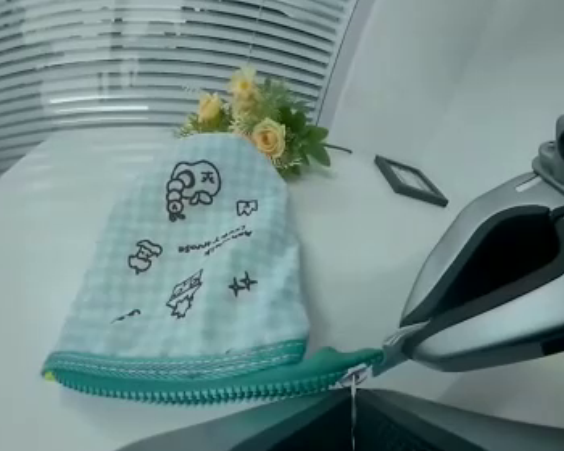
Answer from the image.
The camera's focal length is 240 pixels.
**How far from the camera would you say the surface at x=445, y=376 is? Report lengths in cm. Format: JSON**
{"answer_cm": 12.5}

**Distance from the surface at x=239, y=239 to the surface at x=539, y=226? Report lengths in cm. Format: JSON**
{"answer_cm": 17.1}

**Compute the depth of the pale-blue checked fabric pouch @ x=192, y=260 in camera coordinates. Report lengths in cm. Format: JSON**
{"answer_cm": 16.3}

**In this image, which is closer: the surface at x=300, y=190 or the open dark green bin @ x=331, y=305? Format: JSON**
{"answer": null}

